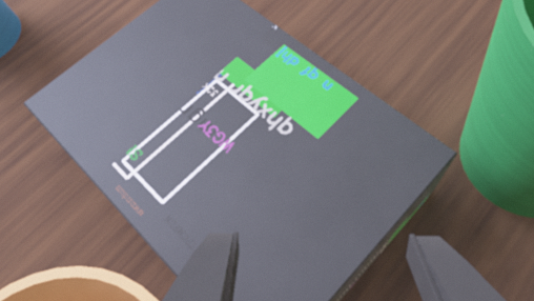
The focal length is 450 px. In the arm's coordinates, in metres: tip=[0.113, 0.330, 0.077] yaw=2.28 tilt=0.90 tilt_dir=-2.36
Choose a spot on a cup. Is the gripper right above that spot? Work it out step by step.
Cup: at (529, 97)
Going straight down, the gripper lands at: (323, 291)
Offset right in the picture ≈ 0.066 m
Offset up in the picture ≈ 0.050 m
Picture right, in the arm's axes = (cos(yaw), sin(yaw)) = (cos(2.28), sin(2.28)) = (-0.651, 0.759)
Picture up, in the arm's axes = (-sin(yaw), cos(yaw)) = (-0.759, -0.651)
Move = offset right * picture right + offset up * picture up = 0.066 * (-0.651, 0.759) + 0.050 * (-0.759, -0.651) = (-0.081, 0.018) m
New position = tip + move = (0.113, 0.330) + (-0.081, 0.018) = (0.032, 0.348) m
Distance to move = sqrt((-0.081)^2 + 0.018^2) = 0.083 m
Lined up (within 0.02 m)? 0.083 >= 0.02, so no
